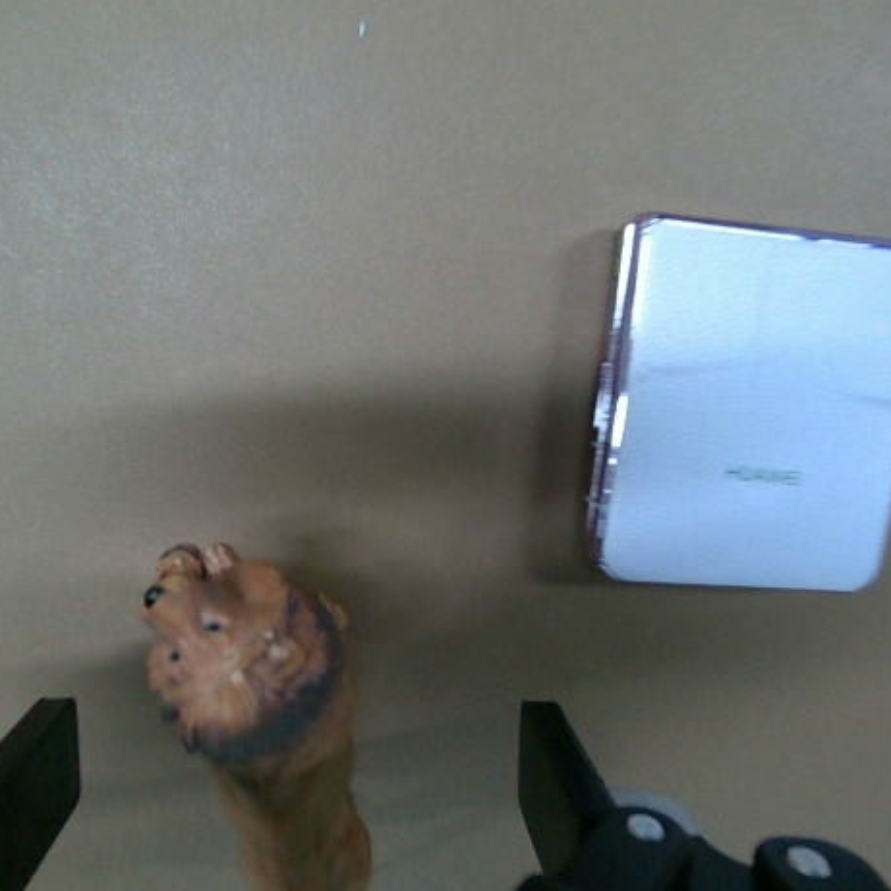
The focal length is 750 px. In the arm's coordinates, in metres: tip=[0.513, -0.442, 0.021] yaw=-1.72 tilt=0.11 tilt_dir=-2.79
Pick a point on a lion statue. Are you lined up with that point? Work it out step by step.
Lion statue: pixel (258, 696)
Spot straight below the gripper: (301, 718)
Error right in the image ≈ -0.006 m
Error up in the image ≈ 0.027 m
Image right, in the arm's axes = (cos(yaw), sin(yaw)) = (cos(-1.72), sin(-1.72)) = (-0.149, -0.989)
Image up, in the arm's axes = (-sin(yaw), cos(yaw)) = (0.989, -0.149)
Move = error right × image right + error up × image up = -0.006 × (-0.149, -0.989) + 0.027 × (0.989, -0.149) = (0.028, 0.002) m
Goal = tip + move = (0.513, -0.442) + (0.028, 0.002) = (0.541, -0.440) m
Length of the move = √(0.028² + 0.002²) = 0.028 m
Lined up (within 0.02 m)? 0.028 ≥ 0.02, so no
